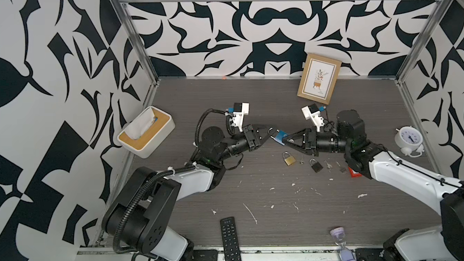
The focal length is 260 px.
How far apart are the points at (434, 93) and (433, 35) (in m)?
0.244
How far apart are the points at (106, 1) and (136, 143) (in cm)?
52.2
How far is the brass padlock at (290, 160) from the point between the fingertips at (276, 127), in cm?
24.6
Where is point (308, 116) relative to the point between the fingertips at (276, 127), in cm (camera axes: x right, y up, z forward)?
9.2, 3.3, -1.1
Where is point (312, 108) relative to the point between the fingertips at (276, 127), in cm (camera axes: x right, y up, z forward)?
10.4, 5.6, -0.3
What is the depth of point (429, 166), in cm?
96.7
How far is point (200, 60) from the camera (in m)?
1.208
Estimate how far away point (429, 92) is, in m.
1.083
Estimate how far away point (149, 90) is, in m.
1.256
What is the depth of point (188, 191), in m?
0.580
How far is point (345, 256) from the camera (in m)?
0.754
